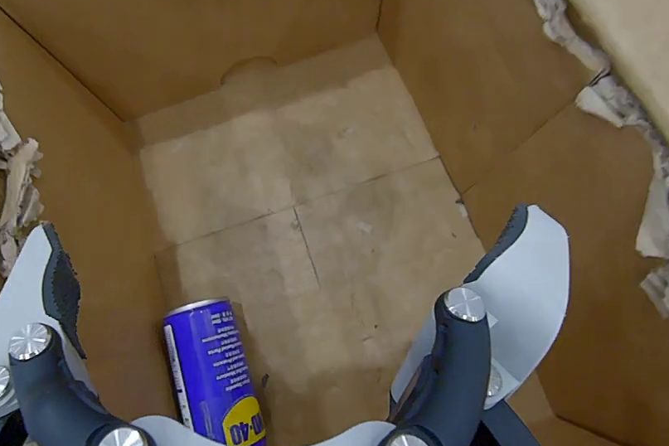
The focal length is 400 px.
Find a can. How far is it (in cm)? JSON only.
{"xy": [212, 378], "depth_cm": 22.1}
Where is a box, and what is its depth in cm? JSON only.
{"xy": [278, 59], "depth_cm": 30.7}
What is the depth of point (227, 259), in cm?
29.1
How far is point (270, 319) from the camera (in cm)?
27.5
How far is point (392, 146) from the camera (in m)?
0.29
